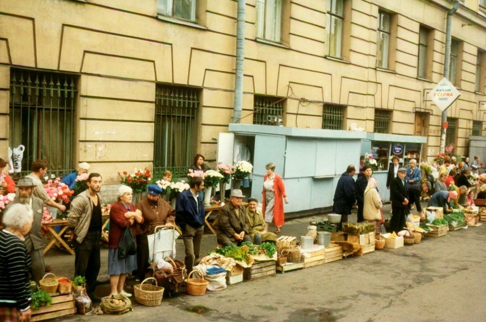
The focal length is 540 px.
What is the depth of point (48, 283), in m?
6.99
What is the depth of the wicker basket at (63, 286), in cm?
703.9
